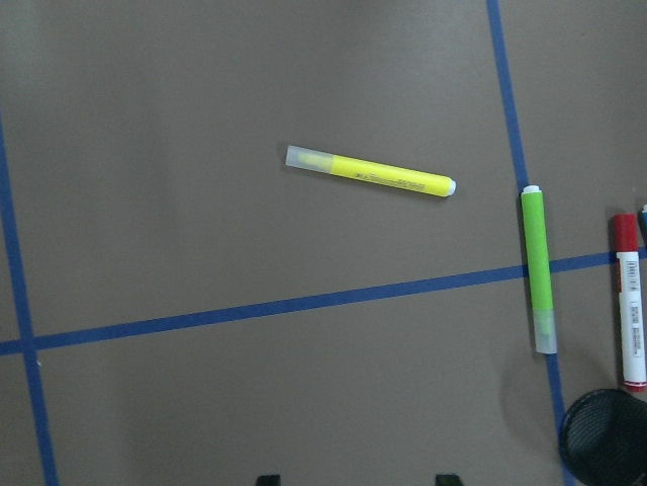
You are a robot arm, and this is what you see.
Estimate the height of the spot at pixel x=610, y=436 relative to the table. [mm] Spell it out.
seventeen millimetres
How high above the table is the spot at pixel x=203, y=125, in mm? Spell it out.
zero millimetres
